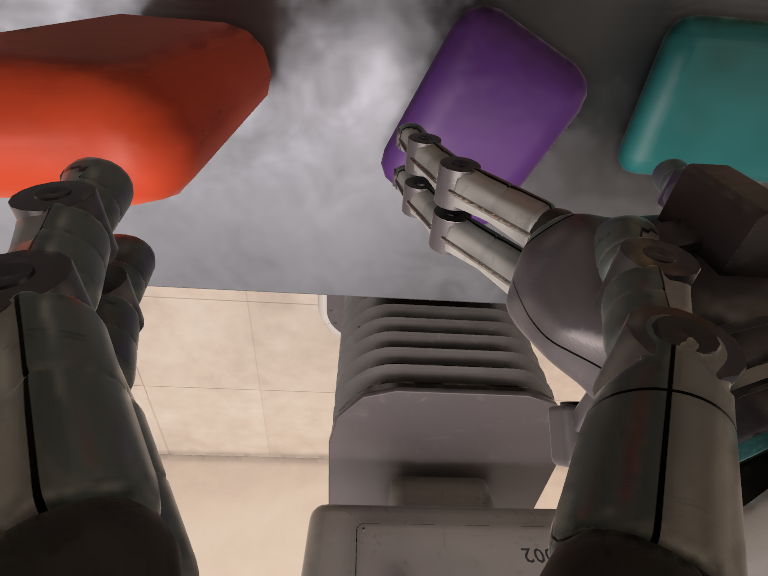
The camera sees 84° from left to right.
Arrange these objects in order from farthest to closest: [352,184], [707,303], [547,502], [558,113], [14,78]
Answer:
[547,502]
[352,184]
[558,113]
[14,78]
[707,303]

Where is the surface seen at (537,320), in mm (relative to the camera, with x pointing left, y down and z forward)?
(-47, 10, 131)

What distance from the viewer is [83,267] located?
78mm

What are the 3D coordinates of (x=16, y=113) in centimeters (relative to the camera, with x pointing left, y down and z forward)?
(13.5, -6.4, 15.6)

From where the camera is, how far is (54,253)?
73mm

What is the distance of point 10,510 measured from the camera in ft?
0.13

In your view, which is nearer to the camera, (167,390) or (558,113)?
(558,113)

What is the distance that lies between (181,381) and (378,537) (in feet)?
4.73

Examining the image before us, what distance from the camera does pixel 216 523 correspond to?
1.72m

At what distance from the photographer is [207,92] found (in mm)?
203

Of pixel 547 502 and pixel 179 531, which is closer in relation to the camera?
pixel 179 531

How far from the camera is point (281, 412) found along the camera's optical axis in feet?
5.85

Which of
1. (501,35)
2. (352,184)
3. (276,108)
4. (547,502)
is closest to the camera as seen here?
(501,35)

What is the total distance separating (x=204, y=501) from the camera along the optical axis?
5.872 ft

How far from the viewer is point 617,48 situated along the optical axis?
0.34 metres

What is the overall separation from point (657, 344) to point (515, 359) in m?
0.53

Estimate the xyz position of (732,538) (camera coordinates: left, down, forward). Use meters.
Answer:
(-0.042, 0.030, 0.051)

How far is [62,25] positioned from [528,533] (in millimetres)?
584

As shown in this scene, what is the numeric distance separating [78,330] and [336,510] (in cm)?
49.0

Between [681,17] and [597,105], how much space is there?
0.258ft

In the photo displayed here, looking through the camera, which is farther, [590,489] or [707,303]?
[707,303]

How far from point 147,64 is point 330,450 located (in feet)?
1.64

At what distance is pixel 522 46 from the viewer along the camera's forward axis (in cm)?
29.7
